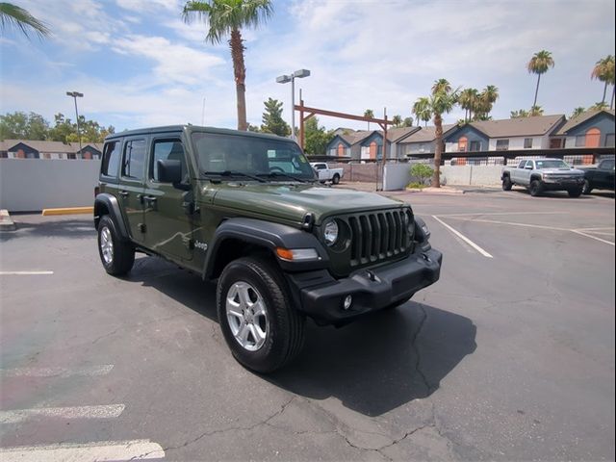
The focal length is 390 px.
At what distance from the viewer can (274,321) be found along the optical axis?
2924 mm

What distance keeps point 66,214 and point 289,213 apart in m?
12.9

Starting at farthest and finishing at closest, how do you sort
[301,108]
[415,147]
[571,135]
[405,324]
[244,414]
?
[415,147]
[301,108]
[571,135]
[405,324]
[244,414]

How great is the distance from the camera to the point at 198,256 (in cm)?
393

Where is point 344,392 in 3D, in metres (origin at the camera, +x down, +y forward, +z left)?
(1.22, 2.96, -0.27)

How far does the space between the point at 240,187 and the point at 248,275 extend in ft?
3.51

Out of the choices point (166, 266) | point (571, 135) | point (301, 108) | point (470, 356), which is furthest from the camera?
point (301, 108)

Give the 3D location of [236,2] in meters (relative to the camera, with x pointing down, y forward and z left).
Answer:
(-7.66, 13.06, 2.40)

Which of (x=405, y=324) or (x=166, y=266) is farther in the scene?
(x=166, y=266)

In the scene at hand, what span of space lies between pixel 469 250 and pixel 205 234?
5.42 m

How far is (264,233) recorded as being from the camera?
2980 millimetres

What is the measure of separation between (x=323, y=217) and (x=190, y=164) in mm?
1784

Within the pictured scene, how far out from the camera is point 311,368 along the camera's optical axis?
3311 millimetres

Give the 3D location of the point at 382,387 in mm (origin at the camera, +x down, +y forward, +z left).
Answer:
(1207, 3010, -576)

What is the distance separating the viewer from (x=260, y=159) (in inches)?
178

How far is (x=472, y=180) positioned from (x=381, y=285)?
2716cm

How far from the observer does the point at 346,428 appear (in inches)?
101

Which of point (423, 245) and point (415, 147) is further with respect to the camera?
point (415, 147)

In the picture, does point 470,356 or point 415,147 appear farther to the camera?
point 415,147

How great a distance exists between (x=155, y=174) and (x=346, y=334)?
9.52 ft

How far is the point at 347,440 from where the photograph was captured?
8.06 feet

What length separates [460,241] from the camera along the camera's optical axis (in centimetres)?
828

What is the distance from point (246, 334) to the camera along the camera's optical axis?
3270 millimetres
